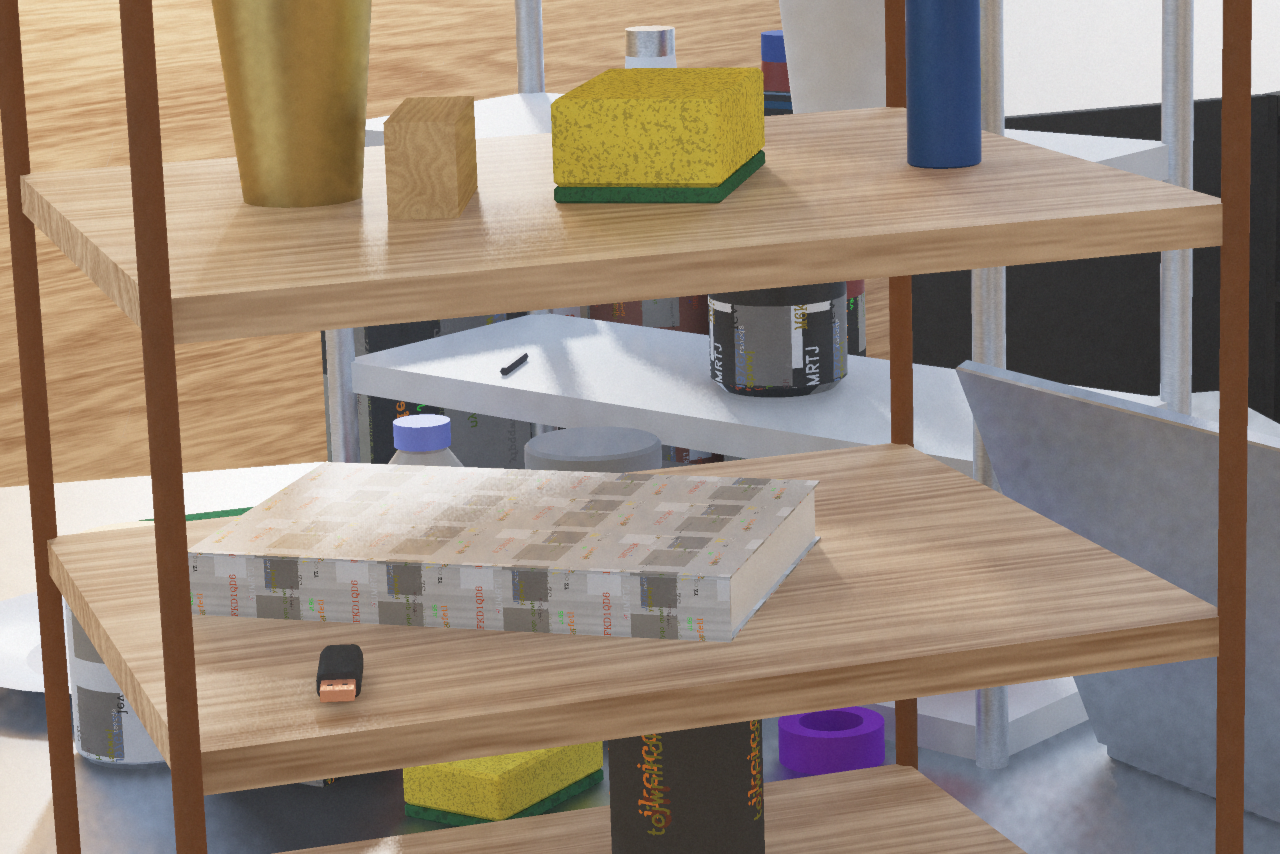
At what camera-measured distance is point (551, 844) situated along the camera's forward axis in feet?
4.765

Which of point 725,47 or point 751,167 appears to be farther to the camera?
point 725,47

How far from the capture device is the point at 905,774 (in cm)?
152.9

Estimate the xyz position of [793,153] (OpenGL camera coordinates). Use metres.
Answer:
(0.063, 0.112, -1.341)

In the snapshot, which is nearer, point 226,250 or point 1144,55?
point 226,250

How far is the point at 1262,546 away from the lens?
1.376 meters

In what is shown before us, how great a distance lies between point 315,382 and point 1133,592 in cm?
348.4

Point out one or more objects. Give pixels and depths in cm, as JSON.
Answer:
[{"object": "plug", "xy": [340, 673], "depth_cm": 115.3}, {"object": "sponge", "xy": [501, 784], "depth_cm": 150.5}]

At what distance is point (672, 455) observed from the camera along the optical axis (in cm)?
199.7

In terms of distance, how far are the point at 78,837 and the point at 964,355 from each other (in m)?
1.460

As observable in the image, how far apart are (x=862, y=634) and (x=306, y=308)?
26.0cm

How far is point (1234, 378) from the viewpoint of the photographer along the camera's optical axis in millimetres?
1196

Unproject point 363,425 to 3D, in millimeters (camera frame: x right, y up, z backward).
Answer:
(-167, 1, -1970)

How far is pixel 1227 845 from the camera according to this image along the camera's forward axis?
48.69 inches

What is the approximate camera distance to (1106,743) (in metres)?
1.584

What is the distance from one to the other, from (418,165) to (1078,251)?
243 mm

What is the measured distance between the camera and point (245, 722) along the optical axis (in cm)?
113.3
